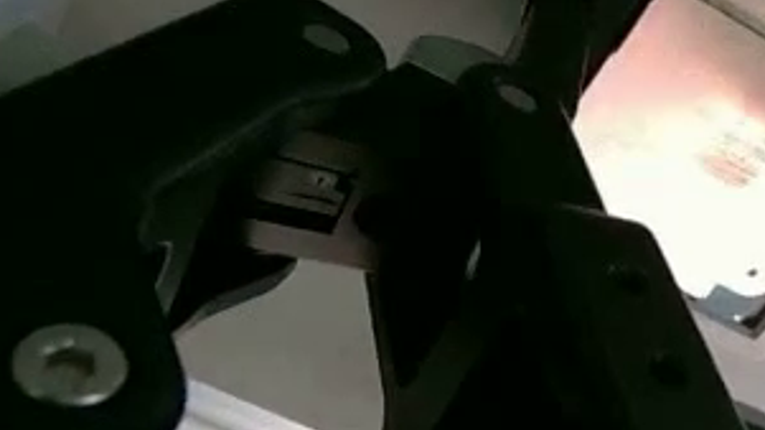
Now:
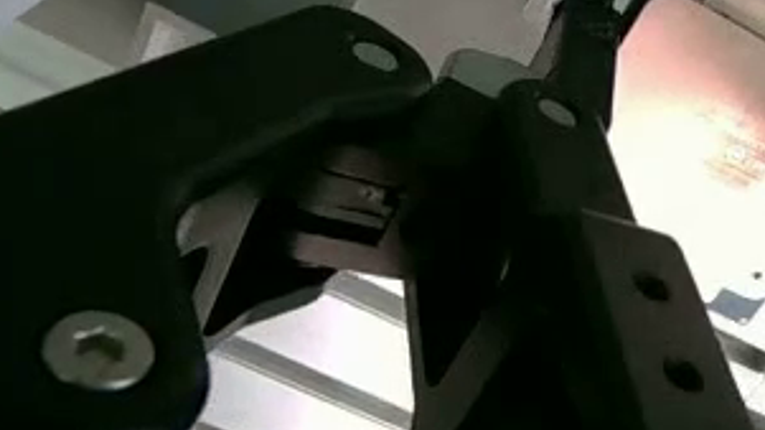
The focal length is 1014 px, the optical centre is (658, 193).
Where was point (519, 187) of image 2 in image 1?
on the gripper
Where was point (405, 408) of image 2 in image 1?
out of view
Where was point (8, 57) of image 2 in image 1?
out of view
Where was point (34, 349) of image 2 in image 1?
on the gripper
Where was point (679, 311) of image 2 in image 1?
on the gripper
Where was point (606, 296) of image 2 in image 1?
on the gripper
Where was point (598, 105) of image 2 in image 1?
on the gripper
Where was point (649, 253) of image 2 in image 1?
on the gripper
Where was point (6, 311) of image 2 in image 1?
on the gripper
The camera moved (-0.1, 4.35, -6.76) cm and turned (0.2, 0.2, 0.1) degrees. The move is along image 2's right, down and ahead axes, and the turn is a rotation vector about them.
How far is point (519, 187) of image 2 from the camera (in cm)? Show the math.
Match in image 1: it moves with the camera, so can't triangulate
Depth ≈ 9.6 cm
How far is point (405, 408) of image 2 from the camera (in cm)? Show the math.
Match in image 1: out of view, so can't triangulate
Depth ≈ 31.7 cm
